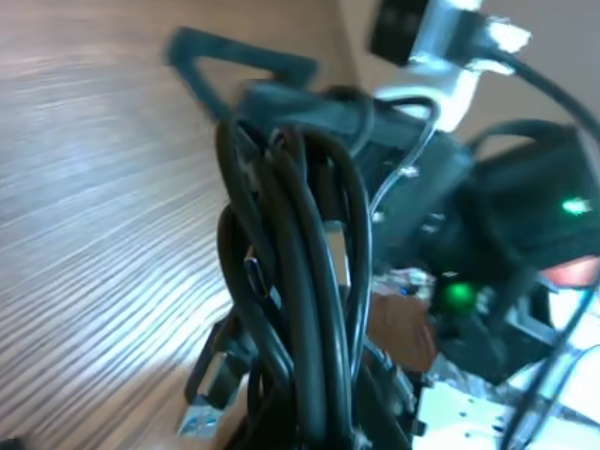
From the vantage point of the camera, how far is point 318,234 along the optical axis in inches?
3.08

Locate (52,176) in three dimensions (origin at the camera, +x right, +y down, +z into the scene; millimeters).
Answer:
(-165, -33, 315)

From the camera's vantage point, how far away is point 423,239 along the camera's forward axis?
250 mm

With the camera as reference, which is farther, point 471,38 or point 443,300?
point 443,300

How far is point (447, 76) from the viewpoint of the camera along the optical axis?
203 millimetres

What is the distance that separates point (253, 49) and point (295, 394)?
0.182 meters

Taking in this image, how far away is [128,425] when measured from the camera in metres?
0.346

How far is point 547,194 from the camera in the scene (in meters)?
0.222

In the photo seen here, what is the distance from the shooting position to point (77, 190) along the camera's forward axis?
330 mm

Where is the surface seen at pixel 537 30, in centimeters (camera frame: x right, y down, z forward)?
(37.6, -30.8, 69.0)

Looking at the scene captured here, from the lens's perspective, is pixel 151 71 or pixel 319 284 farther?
pixel 151 71

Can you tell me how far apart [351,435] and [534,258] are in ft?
0.698

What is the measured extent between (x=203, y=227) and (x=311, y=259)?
369mm

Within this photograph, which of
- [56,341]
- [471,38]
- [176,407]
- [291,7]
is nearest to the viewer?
[471,38]

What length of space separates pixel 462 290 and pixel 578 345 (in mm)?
92

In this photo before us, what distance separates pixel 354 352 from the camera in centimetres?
7.7

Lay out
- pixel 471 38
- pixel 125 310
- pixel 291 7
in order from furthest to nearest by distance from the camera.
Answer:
pixel 291 7, pixel 125 310, pixel 471 38

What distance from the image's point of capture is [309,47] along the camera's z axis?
66.6cm

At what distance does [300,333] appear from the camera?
74 mm

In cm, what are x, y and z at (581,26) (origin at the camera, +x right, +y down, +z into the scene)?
(43.1, -30.5, 66.3)

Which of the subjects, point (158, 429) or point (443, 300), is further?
point (158, 429)

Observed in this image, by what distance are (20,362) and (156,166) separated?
0.583 ft

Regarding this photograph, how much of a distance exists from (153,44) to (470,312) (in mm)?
340
